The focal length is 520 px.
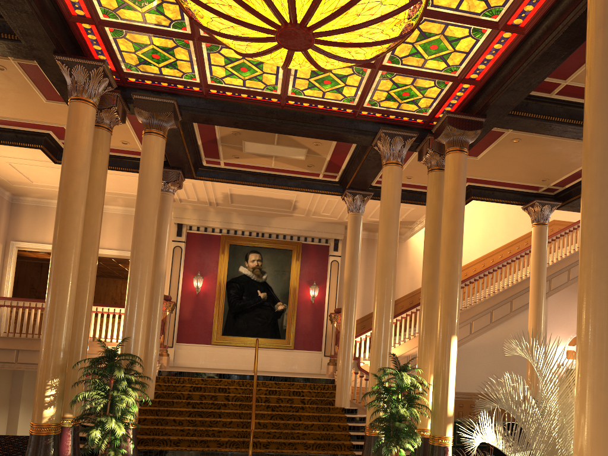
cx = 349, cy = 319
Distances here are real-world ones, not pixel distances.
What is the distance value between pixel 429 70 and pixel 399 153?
1.59 meters

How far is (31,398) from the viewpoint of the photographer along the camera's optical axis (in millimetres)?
17205

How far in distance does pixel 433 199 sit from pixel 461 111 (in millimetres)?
1450

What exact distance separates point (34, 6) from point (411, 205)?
9759 millimetres

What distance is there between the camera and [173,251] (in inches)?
622

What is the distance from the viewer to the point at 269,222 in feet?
52.8

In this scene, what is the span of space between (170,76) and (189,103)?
0.55 meters

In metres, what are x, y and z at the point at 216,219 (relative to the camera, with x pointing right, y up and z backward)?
(-3.97, 3.08, -15.81)

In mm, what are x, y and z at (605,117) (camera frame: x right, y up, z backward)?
(1592, 1245, -3180)

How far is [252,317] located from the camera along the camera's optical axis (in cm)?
1618

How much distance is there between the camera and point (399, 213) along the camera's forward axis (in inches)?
347

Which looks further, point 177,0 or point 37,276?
point 37,276

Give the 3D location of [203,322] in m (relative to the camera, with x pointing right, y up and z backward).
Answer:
(-4.34, -0.08, -15.92)

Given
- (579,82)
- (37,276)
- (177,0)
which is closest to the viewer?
(177,0)

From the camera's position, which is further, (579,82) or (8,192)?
(8,192)

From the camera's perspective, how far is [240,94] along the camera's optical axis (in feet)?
27.5

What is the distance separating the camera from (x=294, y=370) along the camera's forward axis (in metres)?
16.3

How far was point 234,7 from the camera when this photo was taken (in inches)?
220

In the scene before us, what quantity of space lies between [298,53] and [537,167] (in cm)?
644

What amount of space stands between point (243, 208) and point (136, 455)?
361 inches

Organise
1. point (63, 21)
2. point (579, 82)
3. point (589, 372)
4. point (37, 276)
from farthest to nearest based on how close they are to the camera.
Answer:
1. point (37, 276)
2. point (579, 82)
3. point (63, 21)
4. point (589, 372)

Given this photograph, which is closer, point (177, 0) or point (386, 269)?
point (177, 0)

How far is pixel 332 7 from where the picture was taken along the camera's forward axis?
5465mm
